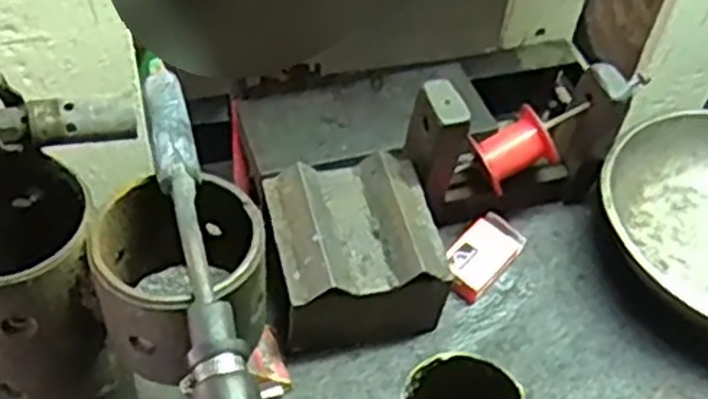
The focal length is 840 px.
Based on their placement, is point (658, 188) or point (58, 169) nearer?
point (58, 169)

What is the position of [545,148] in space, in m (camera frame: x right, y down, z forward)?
(0.150, -0.040, 0.672)

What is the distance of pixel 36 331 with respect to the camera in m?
0.431

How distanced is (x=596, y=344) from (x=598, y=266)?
77 millimetres

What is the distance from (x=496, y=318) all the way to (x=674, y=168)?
0.797 feet

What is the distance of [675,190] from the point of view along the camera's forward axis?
0.785m

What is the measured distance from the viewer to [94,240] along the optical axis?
0.410 m

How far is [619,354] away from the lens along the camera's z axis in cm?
66.2

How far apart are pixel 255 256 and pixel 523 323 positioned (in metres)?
0.327

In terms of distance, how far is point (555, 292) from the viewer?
69.5 centimetres

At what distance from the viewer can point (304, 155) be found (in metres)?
0.997

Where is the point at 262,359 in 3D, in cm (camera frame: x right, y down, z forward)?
(-6.6, 11.6, 60.1)

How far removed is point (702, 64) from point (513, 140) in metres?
0.390

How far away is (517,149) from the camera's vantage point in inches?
26.44

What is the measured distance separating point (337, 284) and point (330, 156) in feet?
1.384

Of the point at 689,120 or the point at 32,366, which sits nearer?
the point at 32,366

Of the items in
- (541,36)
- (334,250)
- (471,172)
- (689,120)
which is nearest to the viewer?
(334,250)

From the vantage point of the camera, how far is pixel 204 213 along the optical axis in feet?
1.570

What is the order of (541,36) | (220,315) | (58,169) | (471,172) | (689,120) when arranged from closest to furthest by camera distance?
1. (220,315)
2. (58,169)
3. (471,172)
4. (689,120)
5. (541,36)

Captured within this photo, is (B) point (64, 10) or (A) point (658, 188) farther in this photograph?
(A) point (658, 188)

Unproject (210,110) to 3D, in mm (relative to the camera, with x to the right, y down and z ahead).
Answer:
(-203, -125, 1176)

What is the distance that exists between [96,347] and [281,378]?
17.3 centimetres

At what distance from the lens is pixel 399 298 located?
1.975 ft
